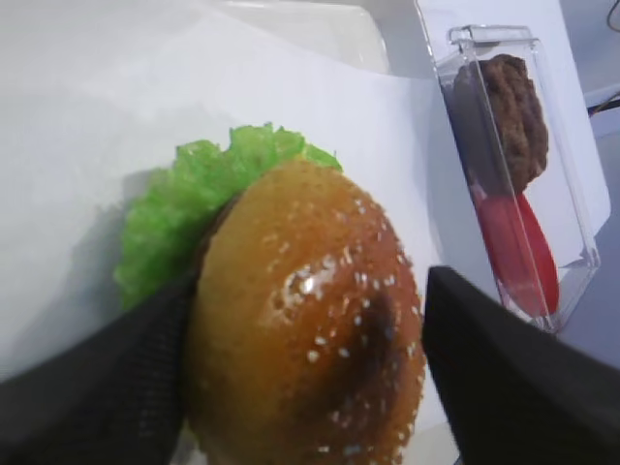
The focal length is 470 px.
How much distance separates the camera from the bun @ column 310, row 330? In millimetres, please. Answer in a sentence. Judging by eye, the bun @ column 310, row 330 is 97 millimetres from the camera.
